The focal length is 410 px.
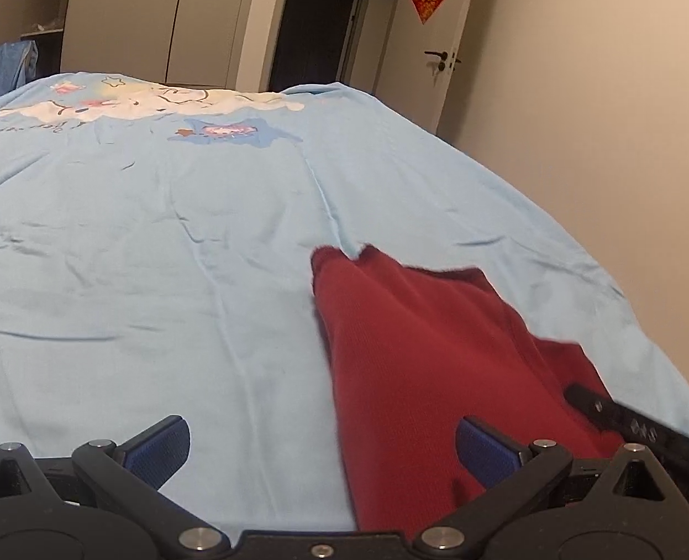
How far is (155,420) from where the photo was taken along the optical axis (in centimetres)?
19.8

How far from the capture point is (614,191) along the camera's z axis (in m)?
1.415

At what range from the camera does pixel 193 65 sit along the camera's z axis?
2.423m

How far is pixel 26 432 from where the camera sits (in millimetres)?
165

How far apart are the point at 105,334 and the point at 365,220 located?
33.2 cm

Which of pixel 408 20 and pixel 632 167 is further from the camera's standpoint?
pixel 408 20

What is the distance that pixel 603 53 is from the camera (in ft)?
4.512

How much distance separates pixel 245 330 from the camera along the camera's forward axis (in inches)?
10.91

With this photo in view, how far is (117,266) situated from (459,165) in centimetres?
68.9

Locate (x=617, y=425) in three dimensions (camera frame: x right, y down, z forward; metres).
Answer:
(0.182, 0.090, 0.216)

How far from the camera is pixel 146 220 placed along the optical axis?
393 millimetres

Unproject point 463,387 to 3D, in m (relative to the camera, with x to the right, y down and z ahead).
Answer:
(0.064, 0.056, 0.208)

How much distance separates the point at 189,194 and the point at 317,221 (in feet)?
0.518

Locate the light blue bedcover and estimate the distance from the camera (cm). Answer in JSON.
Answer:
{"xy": [108, 293], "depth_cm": 28.1}

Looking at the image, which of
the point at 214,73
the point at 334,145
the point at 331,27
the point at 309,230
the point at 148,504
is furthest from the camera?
the point at 331,27

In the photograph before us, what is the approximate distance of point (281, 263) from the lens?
365 millimetres

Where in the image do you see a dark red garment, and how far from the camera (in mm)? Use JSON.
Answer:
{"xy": [434, 365], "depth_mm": 219}

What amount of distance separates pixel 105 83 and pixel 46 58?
176.2 centimetres

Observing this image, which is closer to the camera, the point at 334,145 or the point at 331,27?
the point at 334,145
